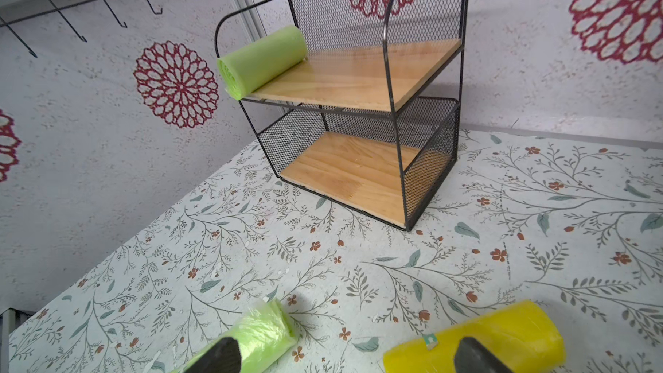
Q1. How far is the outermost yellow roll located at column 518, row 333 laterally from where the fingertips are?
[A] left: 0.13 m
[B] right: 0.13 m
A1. [B]

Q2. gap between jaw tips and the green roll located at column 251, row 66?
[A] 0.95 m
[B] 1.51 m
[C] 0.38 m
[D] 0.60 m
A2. [C]

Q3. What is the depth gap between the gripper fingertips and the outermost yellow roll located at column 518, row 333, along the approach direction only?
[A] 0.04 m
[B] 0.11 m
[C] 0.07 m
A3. [C]

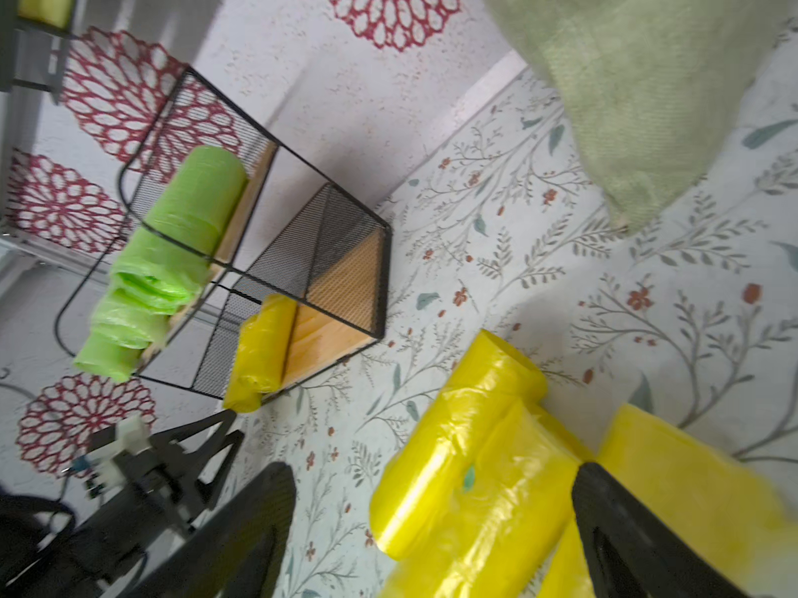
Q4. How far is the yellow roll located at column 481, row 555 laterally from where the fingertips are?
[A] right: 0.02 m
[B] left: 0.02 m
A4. [A]

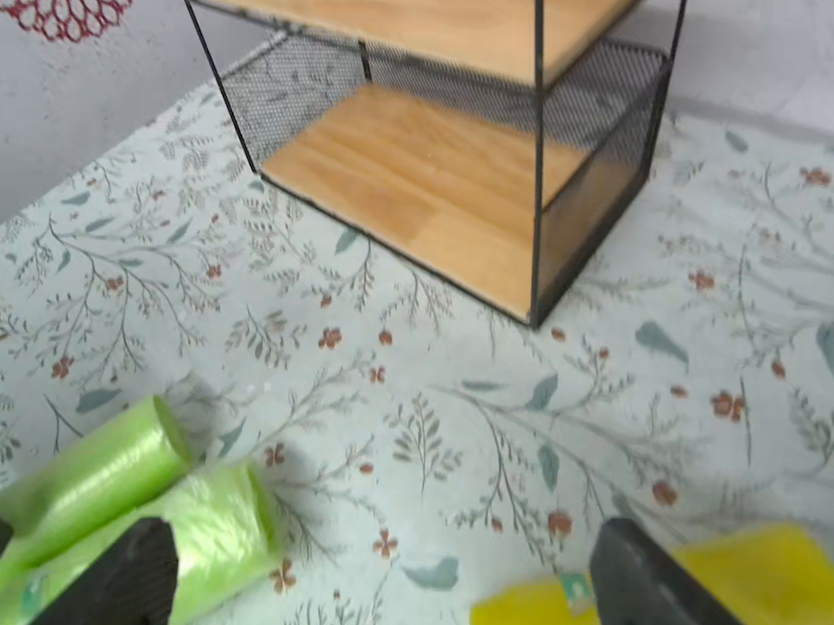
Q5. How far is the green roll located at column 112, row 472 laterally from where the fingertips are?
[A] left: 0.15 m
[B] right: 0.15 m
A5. [A]

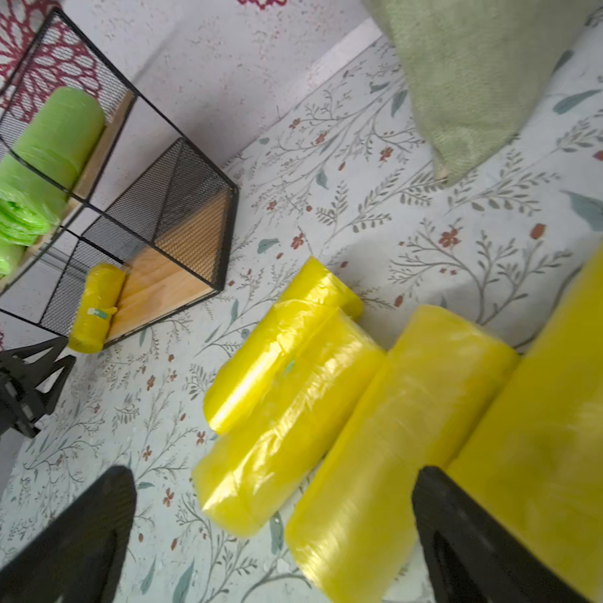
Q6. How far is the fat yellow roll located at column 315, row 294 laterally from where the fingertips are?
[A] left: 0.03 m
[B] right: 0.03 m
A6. [B]

